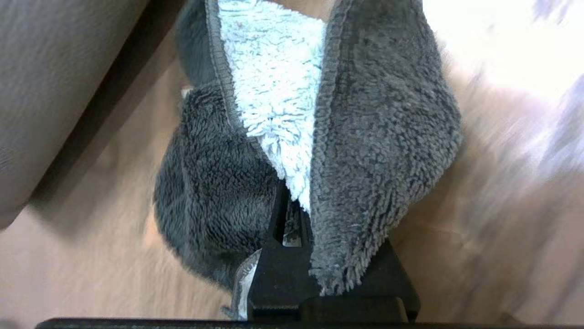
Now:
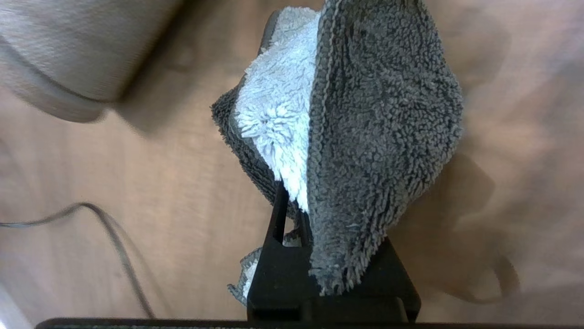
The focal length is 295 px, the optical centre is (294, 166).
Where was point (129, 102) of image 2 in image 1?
[50, 205]
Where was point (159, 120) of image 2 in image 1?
[82, 224]
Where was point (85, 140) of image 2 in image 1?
[3, 248]
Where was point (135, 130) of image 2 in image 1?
[57, 235]
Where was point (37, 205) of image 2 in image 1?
out of view
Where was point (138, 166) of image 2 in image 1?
[61, 275]
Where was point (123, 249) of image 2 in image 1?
out of view
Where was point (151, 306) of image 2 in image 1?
out of view
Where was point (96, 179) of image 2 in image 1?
[14, 292]
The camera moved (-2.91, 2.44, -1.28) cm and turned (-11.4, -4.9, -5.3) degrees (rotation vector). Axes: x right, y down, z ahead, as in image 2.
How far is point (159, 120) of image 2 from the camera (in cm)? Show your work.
In image 1: (82, 224)
Lens distortion: small
With the camera's turn undone = (82, 224) rotated by (11.4, 4.9, 5.3) degrees = (119, 146)
Disparity in x = 119 − 159 = -40 px
Pixels from centre = 119 − 294 = -175 px
Depth = (focal length × move right − pixels from centre × move ahead) / disparity = (295 × (-2.91) − (-175) × (-1.28)) / (-40) = (-858.45 − 224) / (-40) = -1082.45 / (-40) = 27.1 cm
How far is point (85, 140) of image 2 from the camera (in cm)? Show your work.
In image 1: (3, 248)
Lens distortion: small
With the camera's turn undone = (3, 248) rotated by (11.4, 4.9, 5.3) degrees = (52, 160)
Disparity in x = 52 − 85 = -33 px
Pixels from centre = 52 − 294 = -242 px
Depth = (focal length × move right − pixels from centre × move ahead) / disparity = (295 × (-2.91) − (-242) × (-1.28)) / (-33) = (-858.45 − 309.76) / (-33) = -1168.21 / (-33) = 35.4 cm
